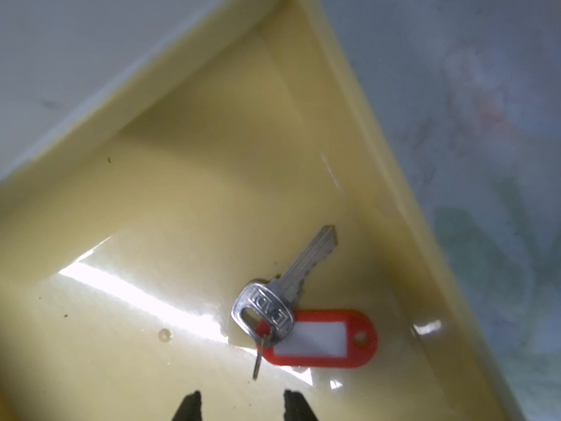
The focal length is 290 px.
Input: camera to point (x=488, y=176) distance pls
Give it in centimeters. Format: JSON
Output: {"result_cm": 12.7}
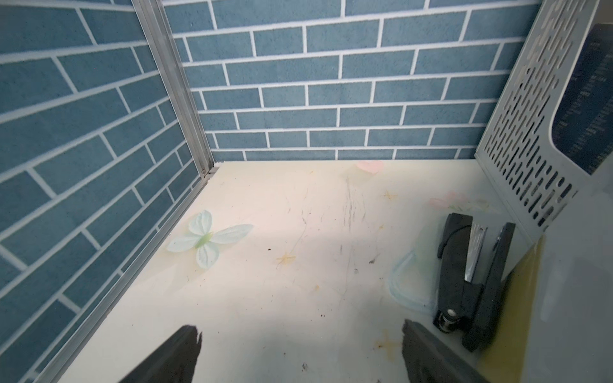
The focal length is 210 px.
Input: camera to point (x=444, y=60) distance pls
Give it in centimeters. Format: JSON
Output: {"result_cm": 36.5}
